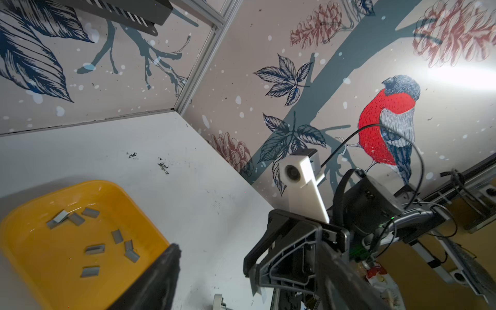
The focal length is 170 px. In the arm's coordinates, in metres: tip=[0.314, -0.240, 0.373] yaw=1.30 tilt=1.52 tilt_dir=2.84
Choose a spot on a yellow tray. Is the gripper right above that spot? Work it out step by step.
Yellow tray: pixel (48, 257)
Going straight down, the gripper lands: below the image
Offset right in the image ≈ -0.159 m
Offset up in the image ≈ 0.114 m
Image right, in the arm's axes = (cos(yaw), sin(yaw)) = (cos(1.30), sin(1.30)) = (0.267, 0.964)
Image up, in the arm's axes = (-sin(yaw), cos(yaw)) = (-0.964, 0.267)
Move = offset right * image right + offset up * image up = -0.159 * (0.267, 0.964) + 0.114 * (-0.964, 0.267) = (-0.152, -0.123) m
New position = tip + move = (0.314, -0.240) + (-0.152, -0.123) = (0.162, -0.363) m
Distance to move = sqrt((-0.152)^2 + (-0.123)^2) = 0.196 m
Lined up (within 0.02 m)? 0.196 >= 0.02, so no
